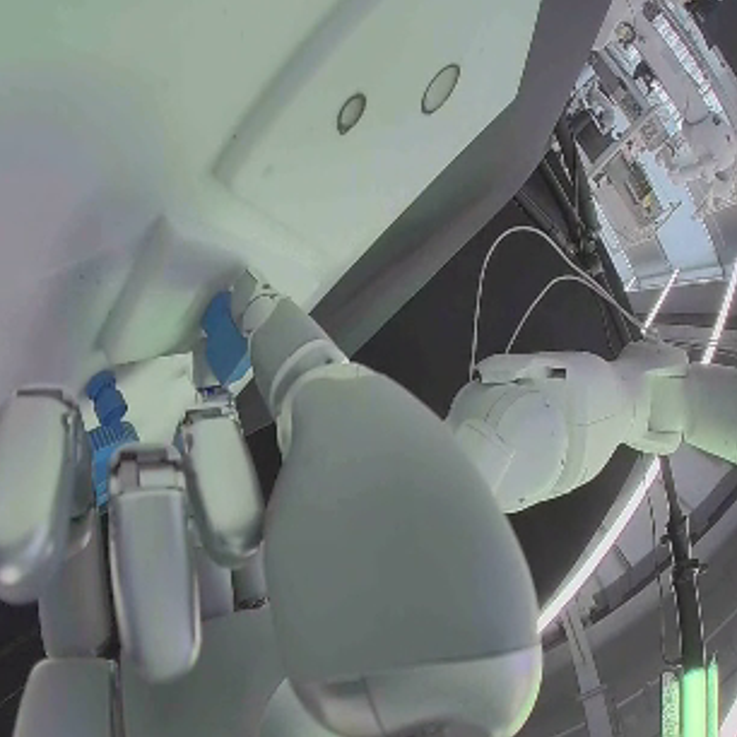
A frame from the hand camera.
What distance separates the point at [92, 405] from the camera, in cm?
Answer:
Roughly 11.0 centimeters from the viewpoint.
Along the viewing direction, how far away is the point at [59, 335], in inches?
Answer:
About 2.8 inches.
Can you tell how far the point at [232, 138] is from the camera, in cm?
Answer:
It's about 8.1 centimeters away.
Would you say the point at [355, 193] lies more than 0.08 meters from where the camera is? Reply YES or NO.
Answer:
YES
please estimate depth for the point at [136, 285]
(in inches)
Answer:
Approximately 3.4 inches.
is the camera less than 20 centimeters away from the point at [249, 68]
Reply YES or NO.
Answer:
YES
